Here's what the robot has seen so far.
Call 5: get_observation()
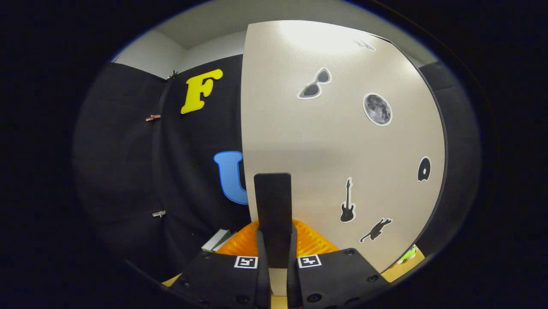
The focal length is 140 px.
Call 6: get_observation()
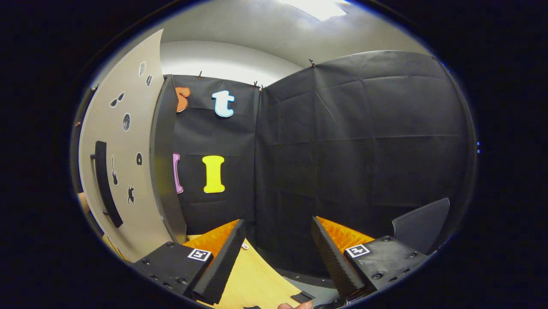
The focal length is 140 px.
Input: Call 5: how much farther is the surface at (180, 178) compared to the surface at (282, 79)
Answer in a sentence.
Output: Relative to the surface at (282, 79), the surface at (180, 178) is further back by 16.7 inches.
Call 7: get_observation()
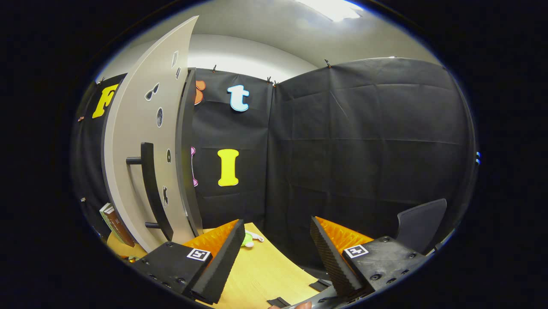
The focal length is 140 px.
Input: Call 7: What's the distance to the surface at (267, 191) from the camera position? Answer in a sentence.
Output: The distance from the camera to the surface at (267, 191) is 46.0 inches.
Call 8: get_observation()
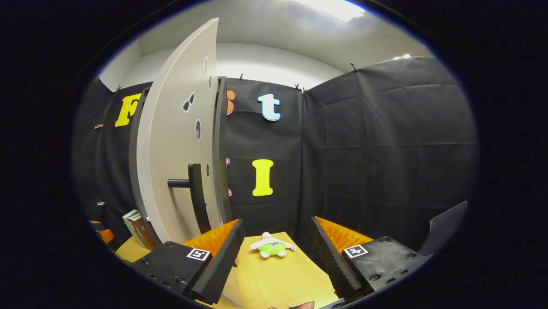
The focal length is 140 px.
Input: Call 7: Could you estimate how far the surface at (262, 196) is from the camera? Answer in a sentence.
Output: The camera is separated from the surface at (262, 196) by 45.6 inches.
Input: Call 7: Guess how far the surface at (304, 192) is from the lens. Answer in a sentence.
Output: The depth of the surface at (304, 192) is 34.9 inches.
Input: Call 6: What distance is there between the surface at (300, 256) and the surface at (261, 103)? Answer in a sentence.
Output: The surface at (300, 256) and the surface at (261, 103) sit about 57.0 inches from each other.
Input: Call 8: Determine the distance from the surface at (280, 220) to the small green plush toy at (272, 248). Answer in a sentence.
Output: The real-world distance between the surface at (280, 220) and the small green plush toy at (272, 248) is approximately 21.0 inches.
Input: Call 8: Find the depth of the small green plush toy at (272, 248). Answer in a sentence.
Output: The small green plush toy at (272, 248) has a depth from the camera of 20.6 inches.
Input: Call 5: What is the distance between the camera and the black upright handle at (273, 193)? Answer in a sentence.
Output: Measured from the camera, the black upright handle at (273, 193) is 4.4 inches away.
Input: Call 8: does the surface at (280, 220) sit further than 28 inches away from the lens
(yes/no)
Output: yes
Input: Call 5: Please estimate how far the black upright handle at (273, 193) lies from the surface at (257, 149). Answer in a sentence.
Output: The distance from the black upright handle at (273, 193) to the surface at (257, 149) is 2.1 inches.
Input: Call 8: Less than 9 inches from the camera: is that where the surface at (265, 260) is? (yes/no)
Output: no
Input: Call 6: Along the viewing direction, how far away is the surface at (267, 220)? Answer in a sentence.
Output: The image puts the surface at (267, 220) at a depth of 39.9 inches.
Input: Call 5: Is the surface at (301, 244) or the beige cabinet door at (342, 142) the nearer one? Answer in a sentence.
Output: Out of the surface at (301, 244) and the beige cabinet door at (342, 142), closest to the camera is the surface at (301, 244).
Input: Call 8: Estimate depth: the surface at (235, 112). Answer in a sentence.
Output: Relative to the camera, the surface at (235, 112) sits at a depth of 35.5 inches.
